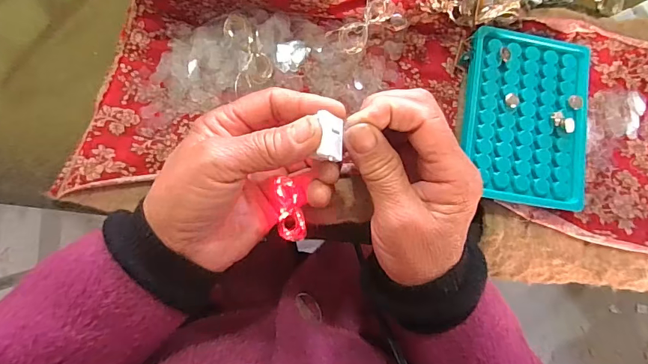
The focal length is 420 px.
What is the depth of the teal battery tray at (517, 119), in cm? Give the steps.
Edge pixels: (524, 33), (524, 204)
Real span ≈ 13.6 cm
Apparent span = 204 − 33 = 171 px
Depth = focal length × real span ÷ apparent span = 420 × 13.6 ÷ 171 = 33.4 cm
